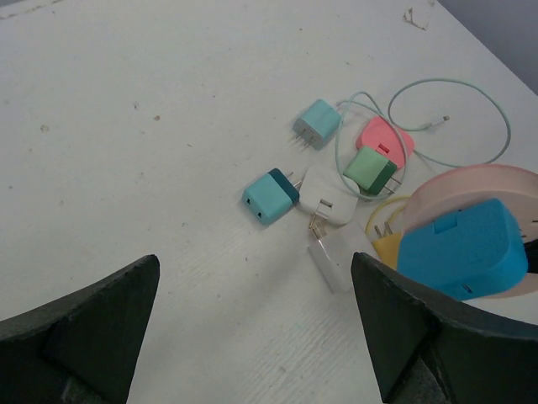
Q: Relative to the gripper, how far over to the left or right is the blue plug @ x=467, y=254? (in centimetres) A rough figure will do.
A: right by 11 cm
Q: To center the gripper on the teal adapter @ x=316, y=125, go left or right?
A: right
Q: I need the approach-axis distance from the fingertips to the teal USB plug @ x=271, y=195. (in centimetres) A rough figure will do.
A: 14 cm
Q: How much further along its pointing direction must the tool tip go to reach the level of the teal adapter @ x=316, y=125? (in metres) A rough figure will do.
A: 0.23 m
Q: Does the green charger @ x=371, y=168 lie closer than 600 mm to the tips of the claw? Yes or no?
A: yes
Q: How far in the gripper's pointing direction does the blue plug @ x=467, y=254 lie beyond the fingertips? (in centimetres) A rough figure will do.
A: 1 cm
